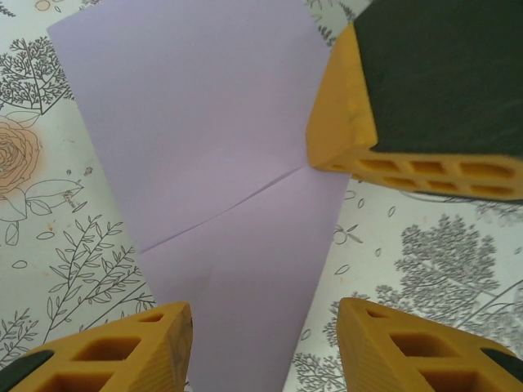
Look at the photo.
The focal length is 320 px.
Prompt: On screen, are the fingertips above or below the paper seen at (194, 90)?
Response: The fingertips appear below the paper seen at (194, 90) in the 2D image.

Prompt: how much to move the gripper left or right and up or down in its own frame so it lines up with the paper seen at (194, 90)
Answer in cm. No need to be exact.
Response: It's 3 centimeters left and 5 centimeters up.

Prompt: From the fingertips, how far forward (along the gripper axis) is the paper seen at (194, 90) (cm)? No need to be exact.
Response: Still 7 centimeters.

